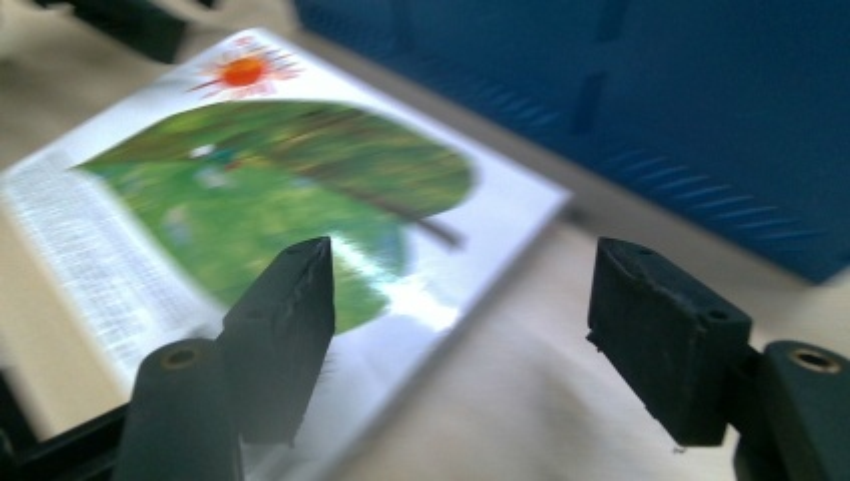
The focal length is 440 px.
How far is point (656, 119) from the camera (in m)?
0.129
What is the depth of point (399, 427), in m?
0.121
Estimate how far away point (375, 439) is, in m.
0.119
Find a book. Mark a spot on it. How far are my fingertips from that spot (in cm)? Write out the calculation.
Where the fingertips would meet: pixel (458, 265), depth: about 11.2 cm
Book: pixel (257, 155), depth: about 16.6 cm
Forward = object depth - fingertip depth = 16.6 - 11.2 = 5.4 cm
Right of the fingertips: about -7.2 cm
Down from the fingertips: about -3.9 cm
Distance = sqrt(forward^2 + right^2 + down^2) = sqrt(5.4^2 + (-7.2)^2 + (-3.9)^2) = 9.8 cm
